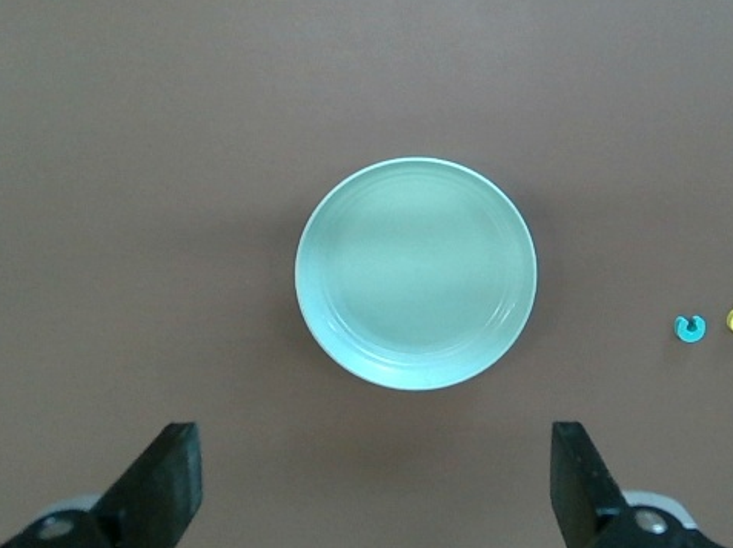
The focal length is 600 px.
| estimated width of the green plate | 19.7 centimeters |
| the green plate depth estimate | 51.0 centimeters |
